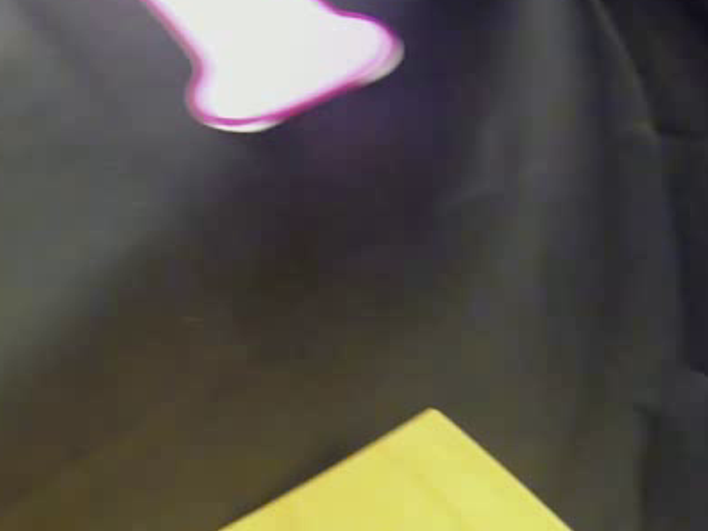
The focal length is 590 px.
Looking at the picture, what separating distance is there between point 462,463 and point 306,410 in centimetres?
15.9

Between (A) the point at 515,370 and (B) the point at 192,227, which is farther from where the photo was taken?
(A) the point at 515,370

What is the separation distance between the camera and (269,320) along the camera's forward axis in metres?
0.464

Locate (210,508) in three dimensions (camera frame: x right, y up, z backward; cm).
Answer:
(-12.7, -25.5, -47.5)

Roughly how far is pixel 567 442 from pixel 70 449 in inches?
24.63

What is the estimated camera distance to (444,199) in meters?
0.534

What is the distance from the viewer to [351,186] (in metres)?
0.482

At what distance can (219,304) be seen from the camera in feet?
1.435

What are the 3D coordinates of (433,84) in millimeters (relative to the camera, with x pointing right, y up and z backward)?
(86, 192, -510)

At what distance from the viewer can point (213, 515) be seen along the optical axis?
0.479 metres

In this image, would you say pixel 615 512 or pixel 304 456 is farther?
pixel 615 512

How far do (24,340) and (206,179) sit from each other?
0.625 feet

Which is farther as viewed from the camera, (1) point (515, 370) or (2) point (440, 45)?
(1) point (515, 370)

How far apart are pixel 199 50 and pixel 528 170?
1.125 ft

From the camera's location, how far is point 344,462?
0.545 metres

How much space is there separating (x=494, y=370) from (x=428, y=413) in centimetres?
9.6

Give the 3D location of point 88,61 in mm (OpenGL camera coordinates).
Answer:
(-168, 179, -364)

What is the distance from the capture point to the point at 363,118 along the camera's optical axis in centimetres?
47.9

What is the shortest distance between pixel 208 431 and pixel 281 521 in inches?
5.23

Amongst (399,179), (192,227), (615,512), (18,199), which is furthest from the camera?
(615,512)

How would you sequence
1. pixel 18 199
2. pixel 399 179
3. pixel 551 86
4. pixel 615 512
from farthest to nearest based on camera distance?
pixel 615 512, pixel 551 86, pixel 399 179, pixel 18 199

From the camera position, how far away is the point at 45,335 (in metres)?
0.365

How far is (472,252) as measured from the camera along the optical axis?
0.563 meters
